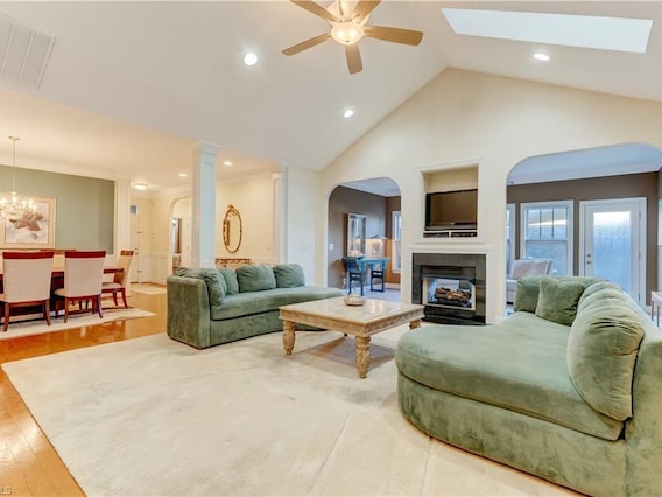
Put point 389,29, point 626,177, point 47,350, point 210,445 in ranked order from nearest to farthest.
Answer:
1. point 210,445
2. point 389,29
3. point 47,350
4. point 626,177

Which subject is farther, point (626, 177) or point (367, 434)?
point (626, 177)

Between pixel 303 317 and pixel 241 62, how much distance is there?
3084 millimetres

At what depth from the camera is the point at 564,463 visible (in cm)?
161

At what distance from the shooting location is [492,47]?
4.09 meters

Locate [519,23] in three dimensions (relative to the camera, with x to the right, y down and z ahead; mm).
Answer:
(1963, -2340, 3603)

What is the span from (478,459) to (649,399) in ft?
2.78

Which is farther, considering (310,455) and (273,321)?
(273,321)

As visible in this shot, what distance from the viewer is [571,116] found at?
14.3ft

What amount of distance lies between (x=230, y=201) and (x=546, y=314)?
6849 mm

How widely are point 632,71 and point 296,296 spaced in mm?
4320

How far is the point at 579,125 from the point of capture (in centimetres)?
430

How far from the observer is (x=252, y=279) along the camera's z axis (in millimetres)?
4706

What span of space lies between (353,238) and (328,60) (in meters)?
4.71

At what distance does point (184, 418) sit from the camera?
90.2 inches

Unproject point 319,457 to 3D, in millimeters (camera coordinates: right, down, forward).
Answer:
(-59, 1120, 1861)

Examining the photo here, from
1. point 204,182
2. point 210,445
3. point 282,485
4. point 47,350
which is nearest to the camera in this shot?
point 282,485

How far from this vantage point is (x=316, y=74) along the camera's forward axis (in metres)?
4.69

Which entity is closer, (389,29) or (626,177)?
(389,29)

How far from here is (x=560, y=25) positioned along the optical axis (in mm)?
3360

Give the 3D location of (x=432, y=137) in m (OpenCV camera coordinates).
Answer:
(1.64, -1.79, 5.58)

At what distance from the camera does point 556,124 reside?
4467mm

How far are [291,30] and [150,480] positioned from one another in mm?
4291
